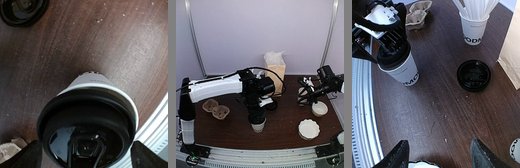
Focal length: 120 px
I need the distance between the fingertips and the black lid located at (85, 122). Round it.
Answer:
The black lid located at (85, 122) is 4 cm away.
